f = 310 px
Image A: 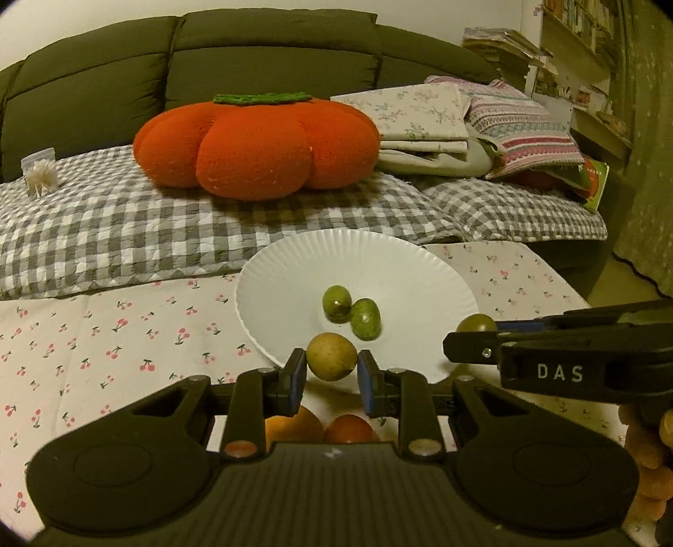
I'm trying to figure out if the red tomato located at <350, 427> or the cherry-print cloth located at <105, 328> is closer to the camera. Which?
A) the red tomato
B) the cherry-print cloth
A

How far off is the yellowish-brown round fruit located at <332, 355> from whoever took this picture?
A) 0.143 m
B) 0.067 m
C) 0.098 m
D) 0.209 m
A

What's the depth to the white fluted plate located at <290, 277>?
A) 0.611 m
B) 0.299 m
B

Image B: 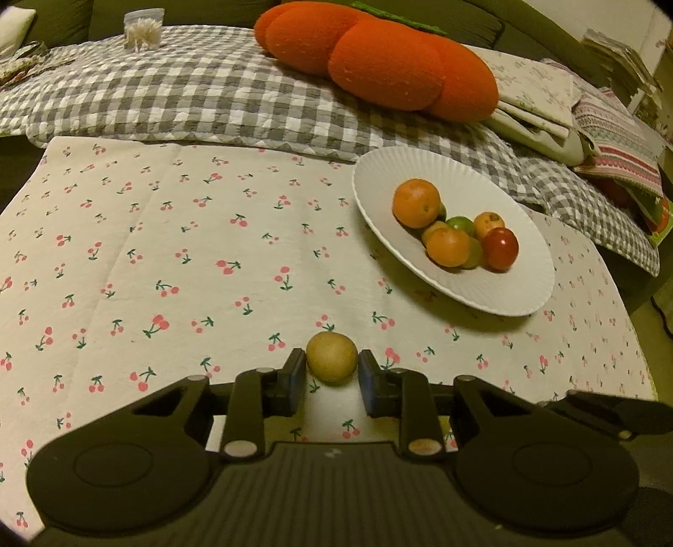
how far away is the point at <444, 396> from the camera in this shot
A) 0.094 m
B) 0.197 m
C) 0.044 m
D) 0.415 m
A

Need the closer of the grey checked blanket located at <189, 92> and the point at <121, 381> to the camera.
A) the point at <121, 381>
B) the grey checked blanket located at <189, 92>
A

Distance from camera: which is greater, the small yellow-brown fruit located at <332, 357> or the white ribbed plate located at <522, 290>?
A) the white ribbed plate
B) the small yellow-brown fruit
A

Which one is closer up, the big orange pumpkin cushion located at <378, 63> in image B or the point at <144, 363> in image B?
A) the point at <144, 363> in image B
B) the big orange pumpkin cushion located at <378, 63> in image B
A

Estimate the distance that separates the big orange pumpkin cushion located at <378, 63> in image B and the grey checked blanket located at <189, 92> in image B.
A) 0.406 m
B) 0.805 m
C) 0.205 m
C

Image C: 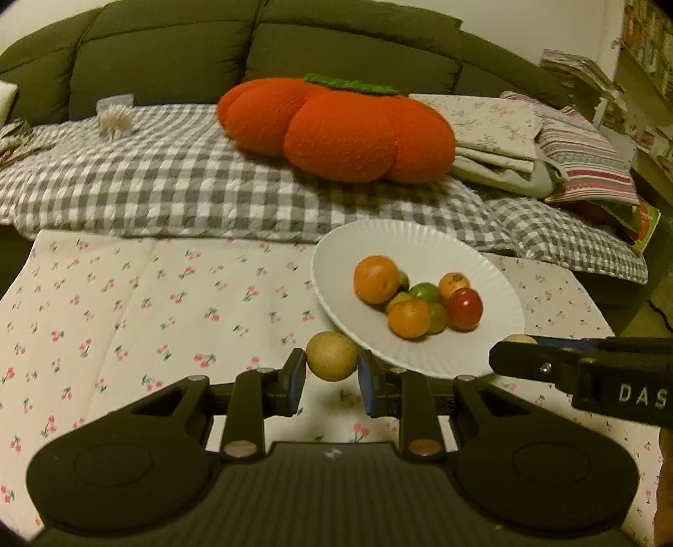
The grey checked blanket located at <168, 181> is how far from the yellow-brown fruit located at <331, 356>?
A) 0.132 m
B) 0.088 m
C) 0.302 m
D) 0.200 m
C

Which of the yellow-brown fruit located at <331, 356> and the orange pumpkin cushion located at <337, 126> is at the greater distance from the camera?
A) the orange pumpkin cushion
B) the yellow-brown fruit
A

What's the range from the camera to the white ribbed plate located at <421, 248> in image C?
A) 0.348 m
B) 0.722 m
A

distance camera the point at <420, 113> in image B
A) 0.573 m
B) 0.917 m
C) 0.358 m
C

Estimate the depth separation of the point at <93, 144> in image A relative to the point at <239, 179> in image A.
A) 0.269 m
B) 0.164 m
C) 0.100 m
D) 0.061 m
A

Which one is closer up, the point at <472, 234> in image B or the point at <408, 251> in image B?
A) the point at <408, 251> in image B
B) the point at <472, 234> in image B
A

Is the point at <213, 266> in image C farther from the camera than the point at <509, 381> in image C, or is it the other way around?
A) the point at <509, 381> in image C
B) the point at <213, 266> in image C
B

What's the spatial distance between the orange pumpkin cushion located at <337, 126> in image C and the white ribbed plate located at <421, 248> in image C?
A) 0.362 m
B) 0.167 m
B

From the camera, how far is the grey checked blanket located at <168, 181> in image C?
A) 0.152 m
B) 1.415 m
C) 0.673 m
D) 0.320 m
D

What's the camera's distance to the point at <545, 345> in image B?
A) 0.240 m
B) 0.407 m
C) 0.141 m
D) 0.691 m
A

